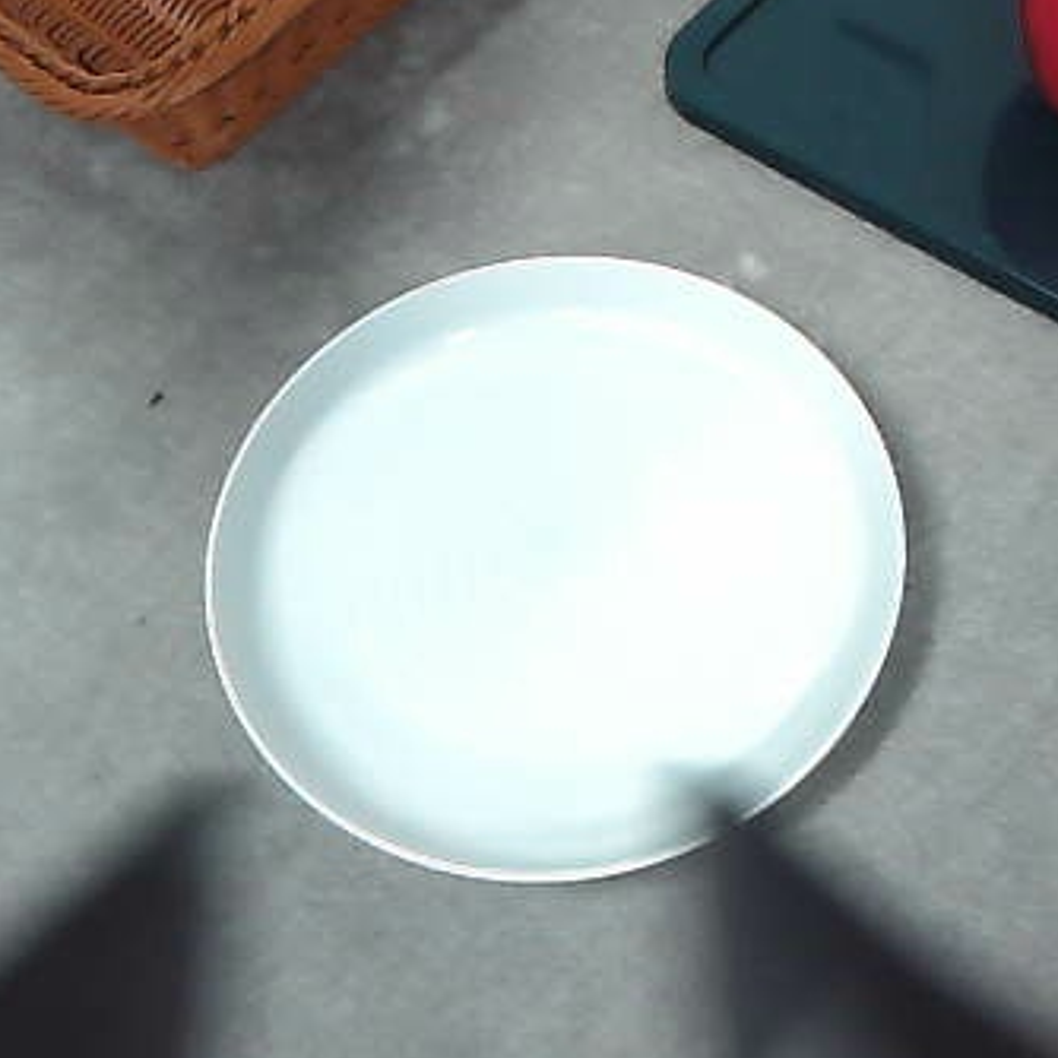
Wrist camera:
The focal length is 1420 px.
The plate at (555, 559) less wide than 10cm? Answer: No.
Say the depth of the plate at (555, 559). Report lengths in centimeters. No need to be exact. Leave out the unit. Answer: 39
